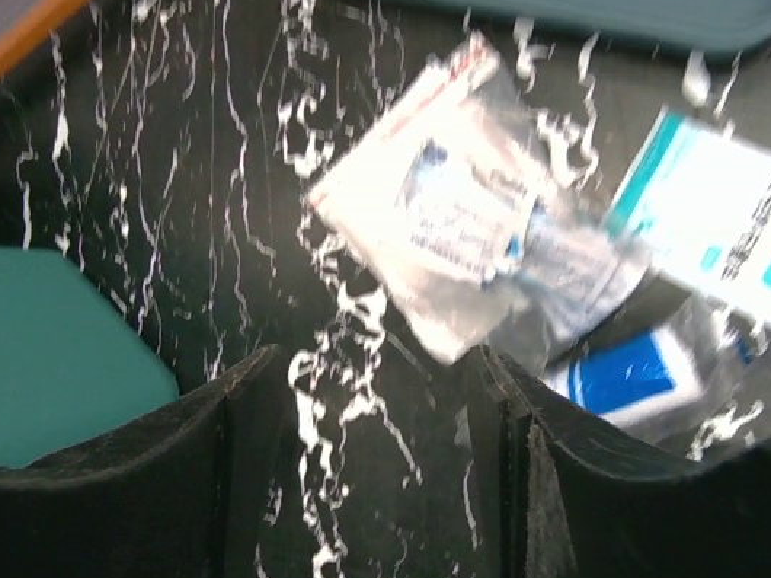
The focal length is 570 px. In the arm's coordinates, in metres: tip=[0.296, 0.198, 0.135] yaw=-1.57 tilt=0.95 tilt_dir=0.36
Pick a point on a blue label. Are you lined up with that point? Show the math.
Blue label: pixel (614, 379)
Going straight down, the gripper lands at: (497, 326)
Error right in the picture ≈ 0.052 m
Error up in the picture ≈ -0.016 m
Picture right, in the arm's axes = (cos(yaw), sin(yaw)) = (cos(-1.57), sin(-1.57)) = (0.001, -1.000)
Picture up, in the arm's axes = (-sin(yaw), cos(yaw)) = (1.000, 0.001)
Move = error right × picture right + error up × picture up = 0.052 × (0.001, -1.000) + (-0.016) × (1.000, 0.001) = (-0.016, -0.052) m
New position = tip + move = (0.296, 0.198) + (-0.016, -0.052) = (0.280, 0.146) m
Length of the move = √((-0.016)² + (-0.052)²) = 0.054 m
Lined up (within 0.02 m)? 0.054 ≥ 0.02, so no
